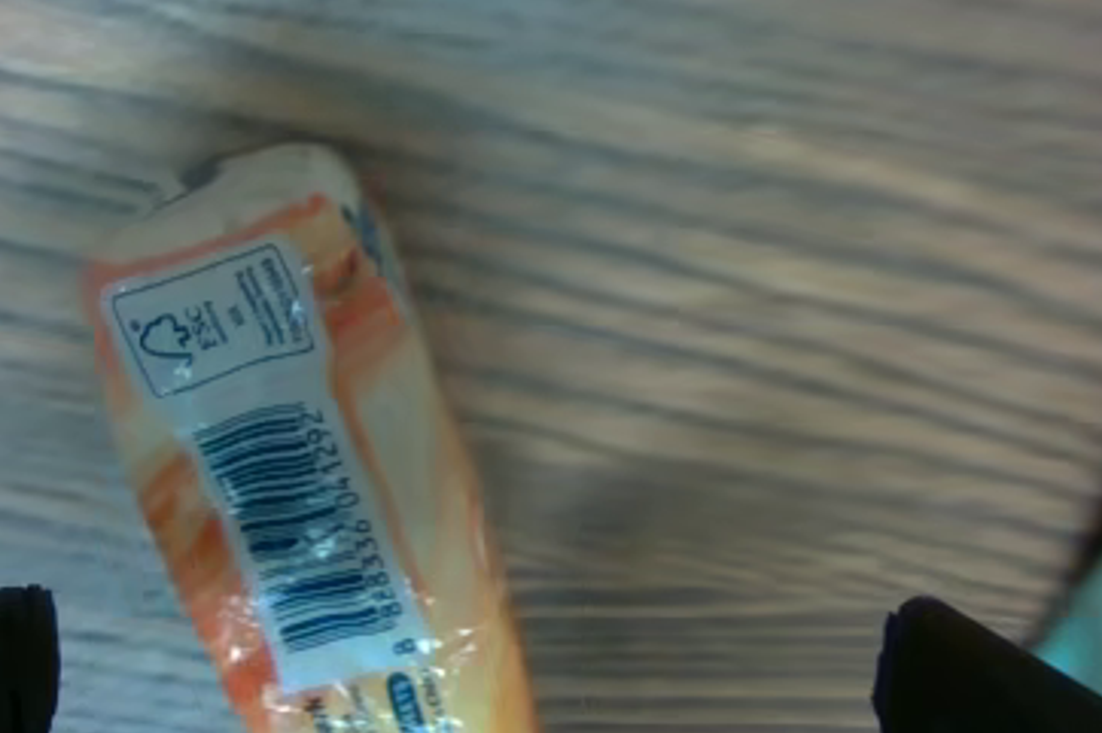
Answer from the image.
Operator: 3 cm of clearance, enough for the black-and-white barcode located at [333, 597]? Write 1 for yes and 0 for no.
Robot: 1
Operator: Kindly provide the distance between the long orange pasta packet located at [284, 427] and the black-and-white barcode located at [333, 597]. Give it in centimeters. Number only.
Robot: 1.9
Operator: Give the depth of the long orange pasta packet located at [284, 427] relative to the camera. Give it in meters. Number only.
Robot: 0.103
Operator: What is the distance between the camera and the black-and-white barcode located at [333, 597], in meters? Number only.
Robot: 0.104
